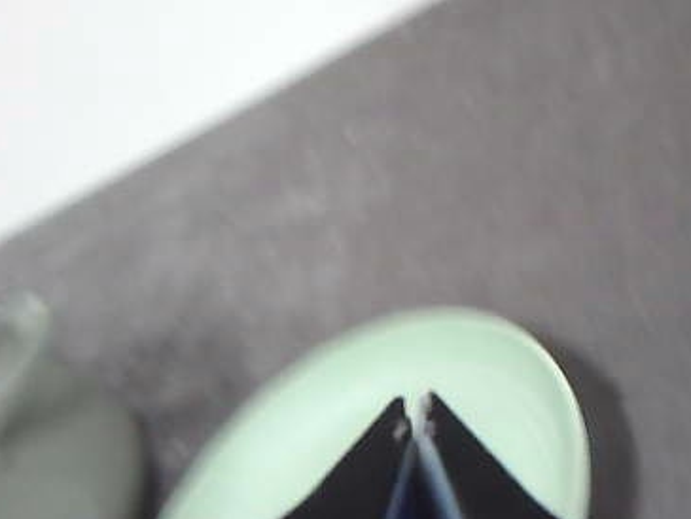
Does pixel (120, 489) lie farther from the camera than the plate near (515, 391)? (yes/no)
Yes
Am I right that pixel (525, 71) is closer to the camera than pixel (4, 326), or not? (yes/no)
No
Can you see whether pixel (233, 196) or pixel (665, 470) is farther from the camera?
Looks like pixel (233, 196).
Camera-to-pixel (370, 362) range?
Maybe 39.1 cm.
